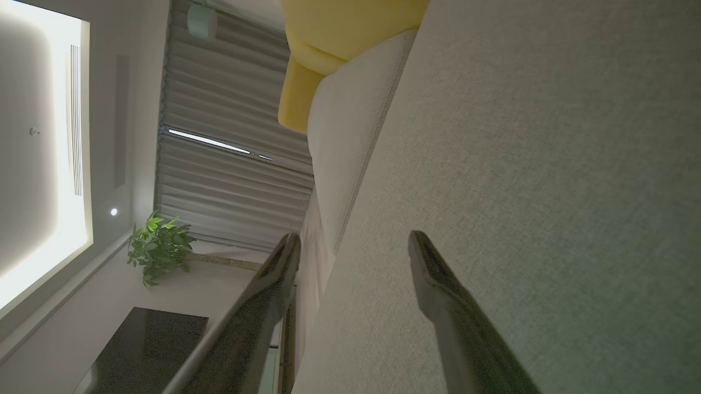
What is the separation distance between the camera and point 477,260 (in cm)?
16.0

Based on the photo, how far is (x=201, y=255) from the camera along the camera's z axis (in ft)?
11.067

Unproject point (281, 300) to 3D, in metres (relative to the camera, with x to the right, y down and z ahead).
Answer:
(-0.021, 0.025, 0.083)

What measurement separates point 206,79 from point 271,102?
789 mm

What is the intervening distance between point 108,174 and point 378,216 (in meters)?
3.845

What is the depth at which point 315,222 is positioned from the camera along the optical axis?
9.945 feet

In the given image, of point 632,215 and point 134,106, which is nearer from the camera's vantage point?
point 632,215

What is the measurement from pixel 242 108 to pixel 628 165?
12.624 ft

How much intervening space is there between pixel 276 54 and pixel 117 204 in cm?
268.1

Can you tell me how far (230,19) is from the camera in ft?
9.807

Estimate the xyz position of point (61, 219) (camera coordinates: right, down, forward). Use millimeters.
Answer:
(-2702, 4, 2404)

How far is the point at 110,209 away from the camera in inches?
123.17

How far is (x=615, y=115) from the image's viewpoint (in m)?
0.107

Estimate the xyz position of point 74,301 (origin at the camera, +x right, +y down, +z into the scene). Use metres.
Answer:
(-2.678, 0.807, 2.497)

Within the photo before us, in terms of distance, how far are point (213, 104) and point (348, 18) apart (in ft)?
10.617

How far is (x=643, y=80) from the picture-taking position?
10.0 cm

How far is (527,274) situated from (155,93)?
4.061 meters

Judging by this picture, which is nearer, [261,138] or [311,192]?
[261,138]

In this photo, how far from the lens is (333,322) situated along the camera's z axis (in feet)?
1.220

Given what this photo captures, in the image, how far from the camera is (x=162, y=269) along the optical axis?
123.41 inches

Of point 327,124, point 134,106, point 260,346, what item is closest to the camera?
point 260,346

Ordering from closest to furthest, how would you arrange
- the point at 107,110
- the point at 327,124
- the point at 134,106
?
1. the point at 327,124
2. the point at 107,110
3. the point at 134,106

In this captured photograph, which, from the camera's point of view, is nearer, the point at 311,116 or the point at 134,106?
the point at 311,116
